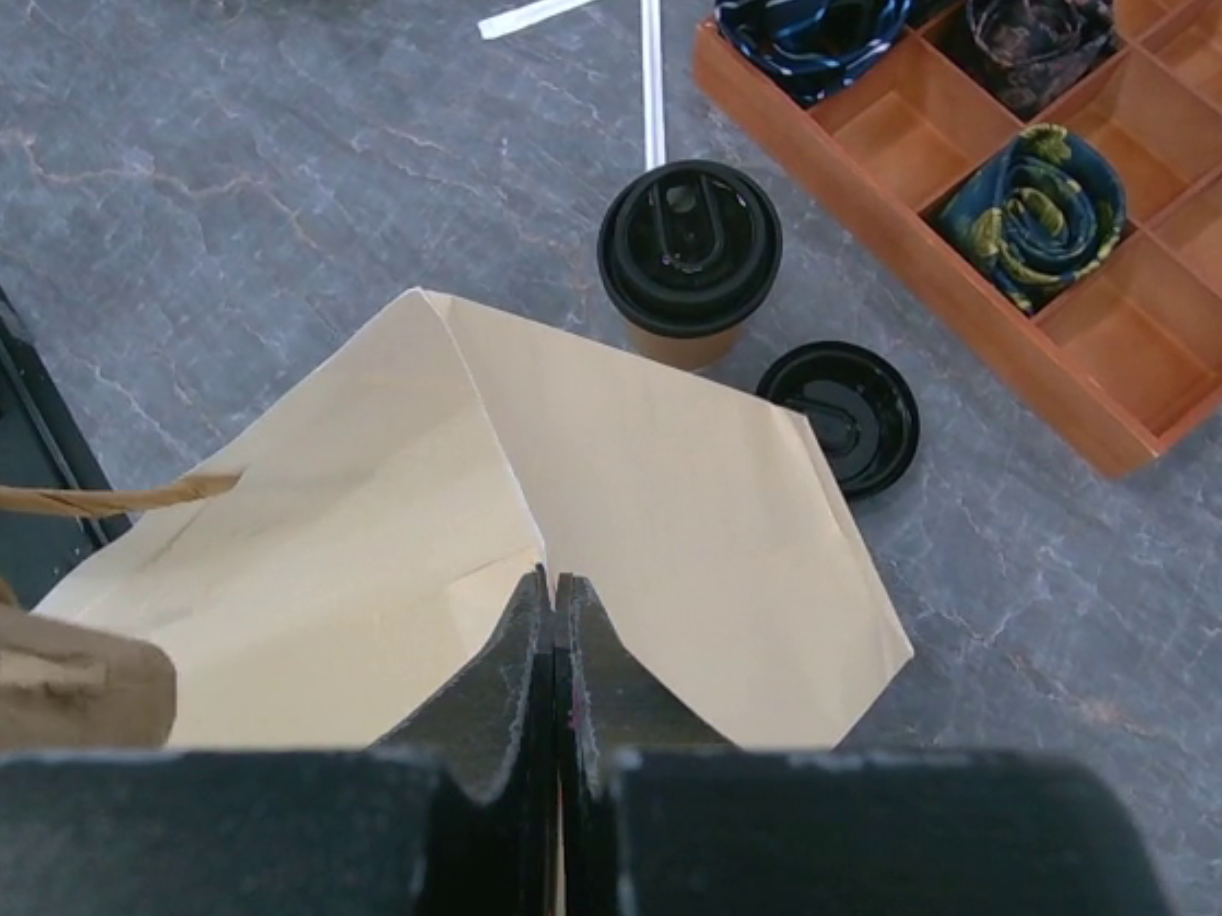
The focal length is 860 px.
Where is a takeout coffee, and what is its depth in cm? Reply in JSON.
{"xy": [689, 256], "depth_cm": 40.2}
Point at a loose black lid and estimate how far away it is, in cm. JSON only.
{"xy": [840, 412], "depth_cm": 47.5}
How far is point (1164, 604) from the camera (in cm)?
43.9
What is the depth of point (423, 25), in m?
0.579
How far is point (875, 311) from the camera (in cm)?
49.6
